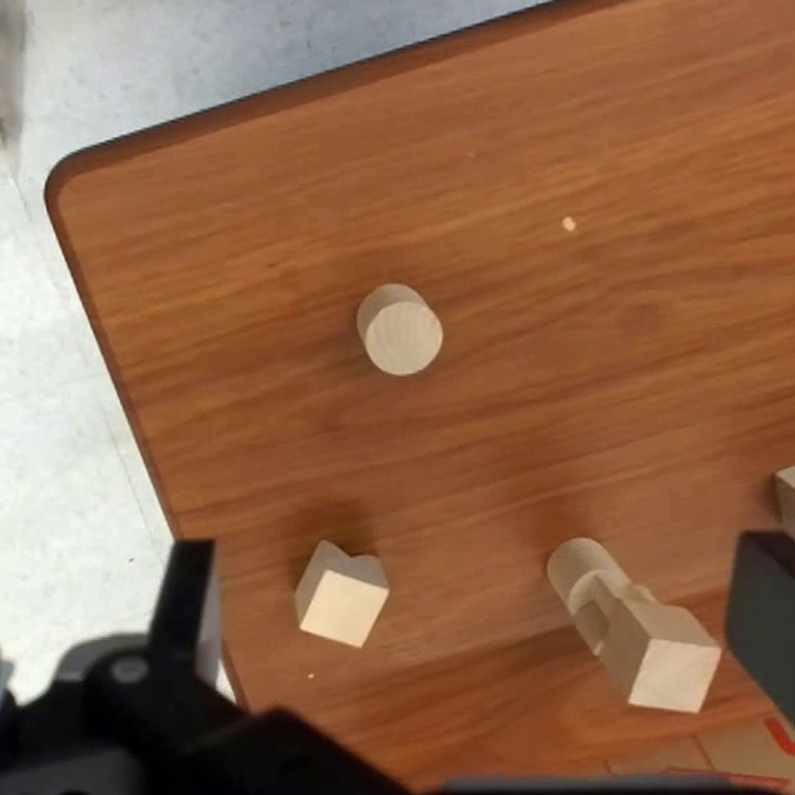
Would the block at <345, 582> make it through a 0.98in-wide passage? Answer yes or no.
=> No.
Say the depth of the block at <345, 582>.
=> Approximately 15.5in.
